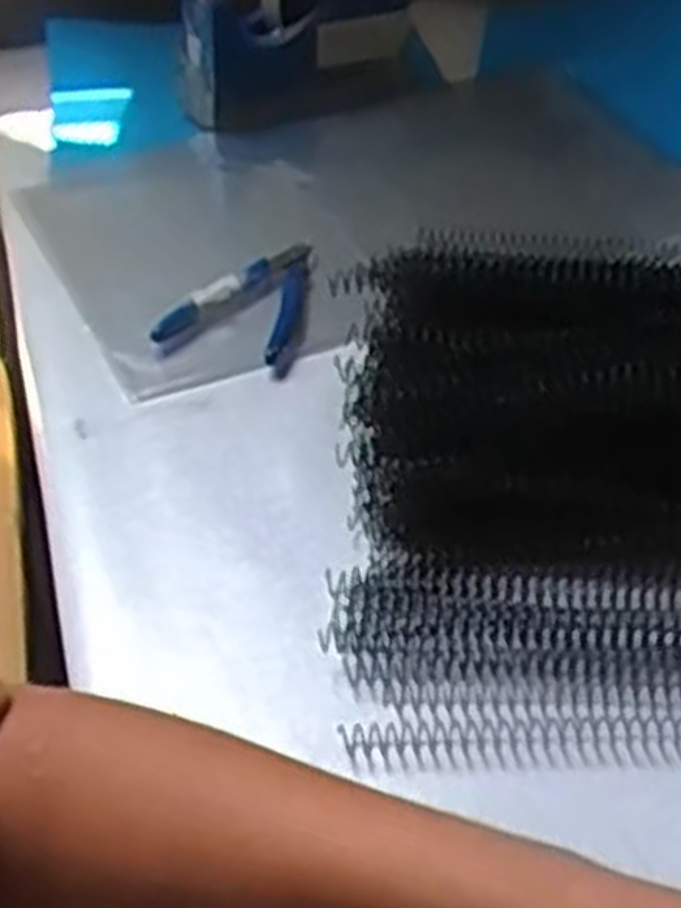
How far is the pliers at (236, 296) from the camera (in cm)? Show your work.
Edges: (150, 328), (301, 328)
True size parallel to the image plane ≈ 8.2 cm
Size in the image = 301 - 150 = 151 px
Focal length ≈ 1230 px
Distance from the camera = focal length * true size / size in the image = 1230 * 8.2 / 151 = 66.8 cm
